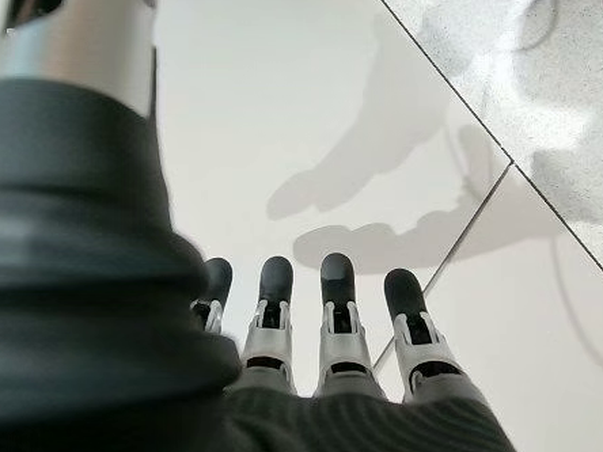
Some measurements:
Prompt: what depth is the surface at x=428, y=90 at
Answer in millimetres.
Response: I'd estimate 430 mm.

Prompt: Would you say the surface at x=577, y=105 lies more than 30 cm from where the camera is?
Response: yes

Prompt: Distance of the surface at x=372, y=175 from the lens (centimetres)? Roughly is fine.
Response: 28 cm or so.

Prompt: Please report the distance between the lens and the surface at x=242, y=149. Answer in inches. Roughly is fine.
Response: Approximately 9 in.

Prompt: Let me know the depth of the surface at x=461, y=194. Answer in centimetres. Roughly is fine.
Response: The camera is 35 cm from the surface at x=461, y=194.

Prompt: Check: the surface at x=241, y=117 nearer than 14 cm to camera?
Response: no

